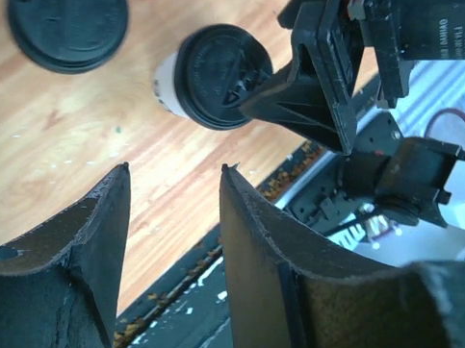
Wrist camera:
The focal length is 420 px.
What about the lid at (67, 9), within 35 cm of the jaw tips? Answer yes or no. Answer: Yes
